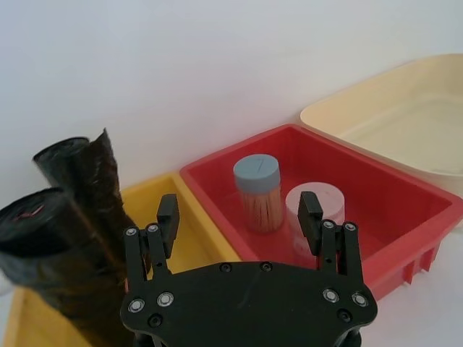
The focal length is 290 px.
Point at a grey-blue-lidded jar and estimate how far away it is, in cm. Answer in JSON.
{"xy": [256, 173], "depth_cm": 30.4}
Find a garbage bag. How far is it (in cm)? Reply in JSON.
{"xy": [53, 256], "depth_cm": 14.9}
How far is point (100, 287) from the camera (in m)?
0.179
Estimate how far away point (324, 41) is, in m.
0.423
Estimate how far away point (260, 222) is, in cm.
32.8
